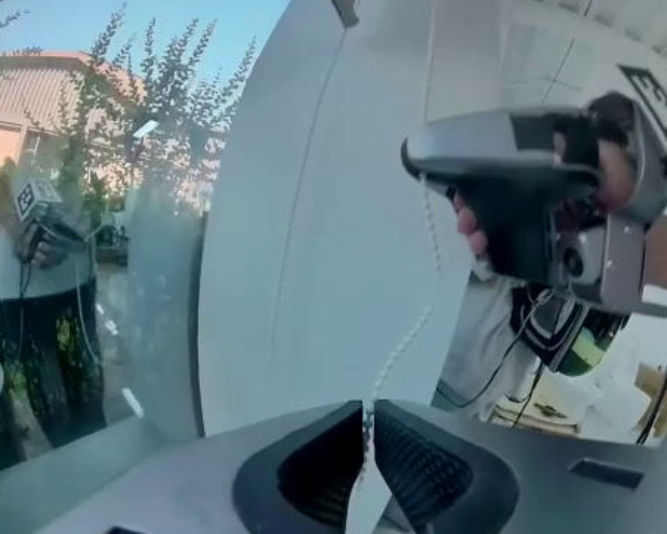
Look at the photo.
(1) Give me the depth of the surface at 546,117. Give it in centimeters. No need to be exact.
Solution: That's 6 centimeters.
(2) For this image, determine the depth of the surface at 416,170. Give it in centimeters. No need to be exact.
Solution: Estimated at 11 centimeters.
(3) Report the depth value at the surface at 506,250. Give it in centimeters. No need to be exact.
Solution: 12 centimeters.
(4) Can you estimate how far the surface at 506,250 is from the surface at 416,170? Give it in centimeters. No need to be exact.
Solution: Close to 8 centimeters.
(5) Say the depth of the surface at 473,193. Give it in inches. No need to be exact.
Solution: Roughly 4 inches from the viewpoint.
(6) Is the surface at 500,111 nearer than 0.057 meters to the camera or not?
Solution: No.
